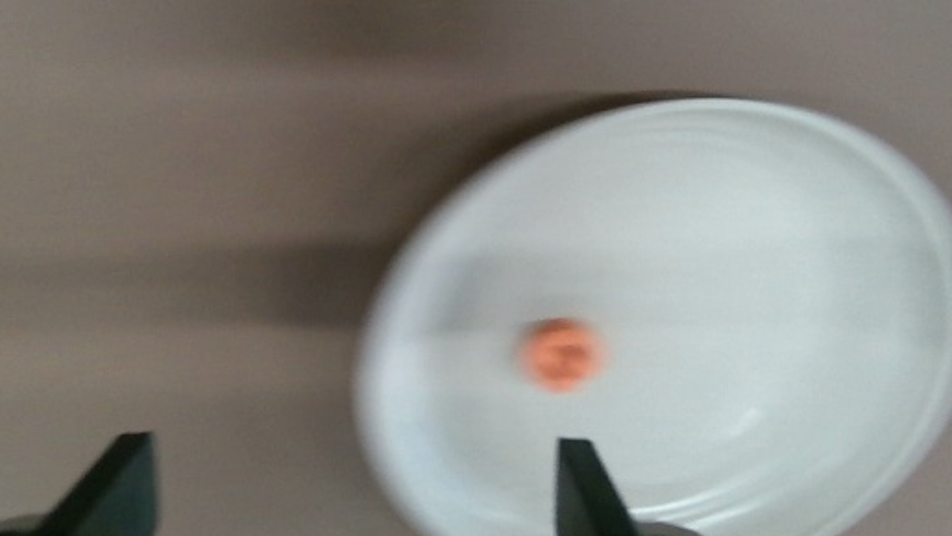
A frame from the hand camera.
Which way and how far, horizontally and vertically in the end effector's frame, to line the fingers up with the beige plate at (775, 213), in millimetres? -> right by 132, up by 45
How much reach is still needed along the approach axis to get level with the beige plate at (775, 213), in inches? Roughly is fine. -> 3
